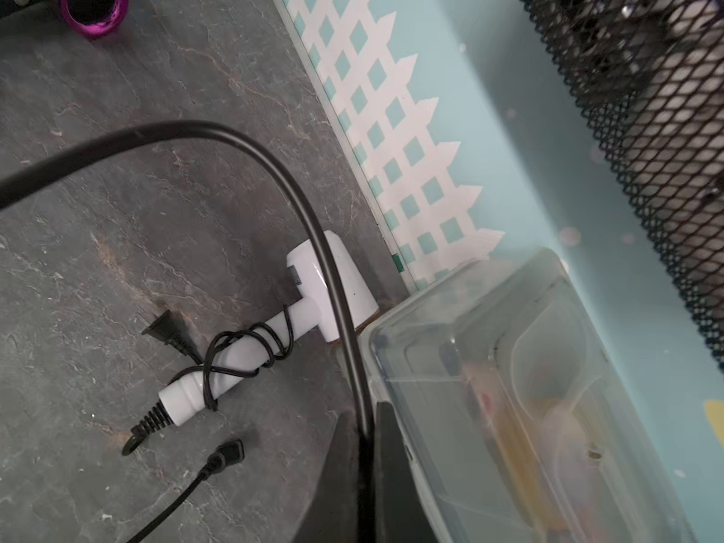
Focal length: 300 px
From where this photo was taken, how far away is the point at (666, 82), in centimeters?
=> I'd estimate 12.1 centimeters.
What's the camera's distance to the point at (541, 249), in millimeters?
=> Somewhere near 318 millimeters.
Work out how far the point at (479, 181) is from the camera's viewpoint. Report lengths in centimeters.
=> It's 38.1 centimeters away.
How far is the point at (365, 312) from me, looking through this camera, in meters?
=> It's roughly 0.347 meters from the lens.
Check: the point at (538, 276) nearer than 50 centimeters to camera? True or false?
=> true
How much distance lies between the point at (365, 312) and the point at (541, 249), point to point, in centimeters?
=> My estimate is 19.6 centimeters.
